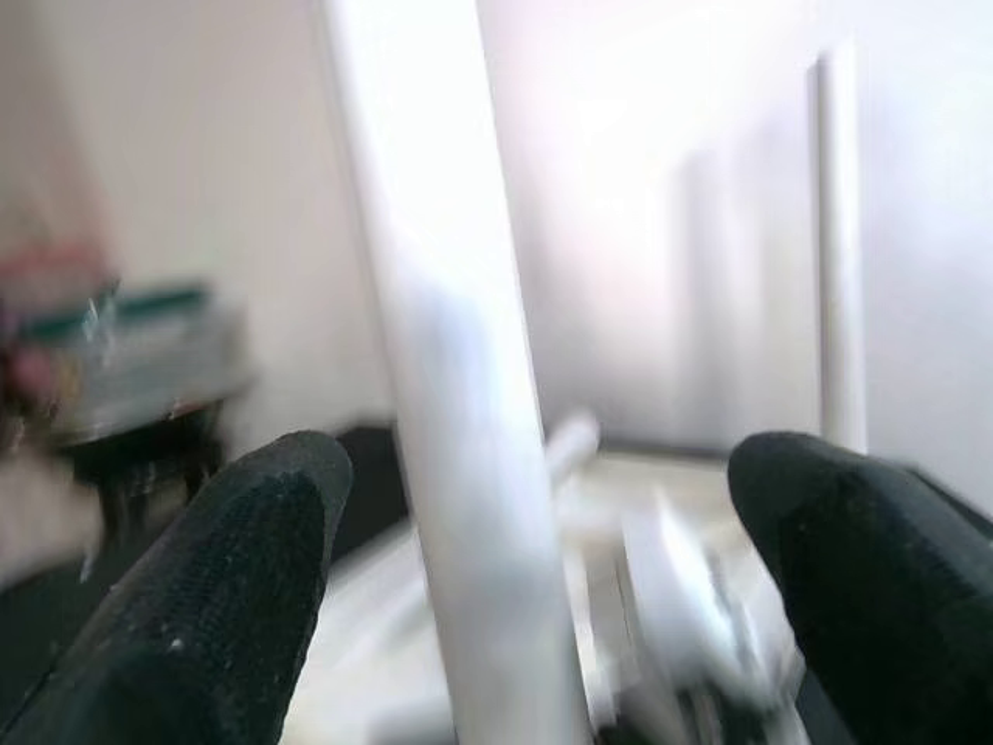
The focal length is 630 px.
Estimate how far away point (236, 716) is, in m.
0.062
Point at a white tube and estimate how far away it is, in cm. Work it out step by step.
Location: (832, 78)
Endpoints: (818, 247), (858, 246)
Apparent size = √((858 - 818)² + (247 - 246)²) = 40 px
Actual size ≈ 3.2 cm
Distance = focal length × actual size / apparent size = 630 × 3.2 / 40 = 50.4 cm
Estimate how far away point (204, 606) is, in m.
0.060
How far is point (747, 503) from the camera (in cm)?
9.5
